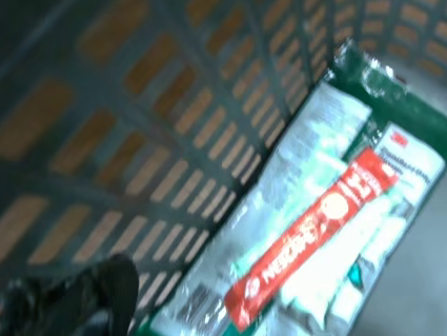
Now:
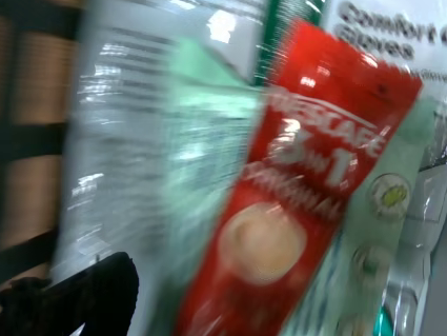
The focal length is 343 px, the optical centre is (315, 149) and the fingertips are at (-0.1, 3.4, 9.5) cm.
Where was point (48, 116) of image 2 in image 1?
[269, 145]
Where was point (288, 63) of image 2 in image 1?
[360, 157]
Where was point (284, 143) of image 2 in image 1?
[352, 179]
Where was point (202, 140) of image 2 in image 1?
[322, 171]
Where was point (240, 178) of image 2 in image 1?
[334, 184]
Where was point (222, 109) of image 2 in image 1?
[332, 164]
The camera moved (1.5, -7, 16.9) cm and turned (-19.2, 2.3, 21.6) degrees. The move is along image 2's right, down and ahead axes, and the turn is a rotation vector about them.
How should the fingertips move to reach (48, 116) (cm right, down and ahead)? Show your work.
Same point in image 1: (269, 145)
Lens distortion: small
Without the rotation = (269, 145) rotated by (19.2, -2.3, -21.6) degrees = (232, 49)
Shift in x = 232 - 48 = 184 px
Pixels from centre = 232 - 315 = -83 px
Depth = (focal length * move right - pixels from centre * move ahead) / shift = (343 * 1.5 - (-83) * 16.9) / 184 = (514.5 - (-1402.7)) / 184 = 1917.2 / 184 = 10.4 cm
Right of the camera = (x - centre x) * depth / focal length = (48 - 315) * 10.4 / 343 = -8.1 cm
Down from the camera = (y - centre y) * depth / focal length = (116 - 149) * 10.4 / 343 = -1.0 cm
Offset = (right, down, depth) - fingertips = (-8.1, -1.0, 10.4) - (-0.1, 3.4, 9.5) = (-8.0, -4.4, 0.9) cm
Between the fingers? no
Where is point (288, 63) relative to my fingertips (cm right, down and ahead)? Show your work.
Same point in image 1: (360, 157)
Lens distortion: small
Without the rotation = (360, 157) rotated by (19.2, -2.3, -21.6) degrees = (326, 26)
Shift in x = 326 - 288 = 38 px
Pixels from centre = 326 - 315 = 11 px
Depth = (focal length * move right - pixels from centre * move ahead) / shift = (343 * 1.5 - 11 * 16.9) / 38 = (514.5 - 185.9) / 38 = 328.6 / 38 = 8.6 cm
Right of the camera = (x - centre x) * depth / focal length = (288 - 315) * 8.6 / 343 = -0.7 cm
Down from the camera = (y - centre y) * depth / focal length = (63 - 149) * 8.6 / 343 = -2.2 cm
Offset = (right, down, depth) - fingertips = (-0.7, -2.2, 8.6) - (-0.1, 3.4, 9.5) = (-0.6, -5.6, -0.9) cm
Between the fingers? no
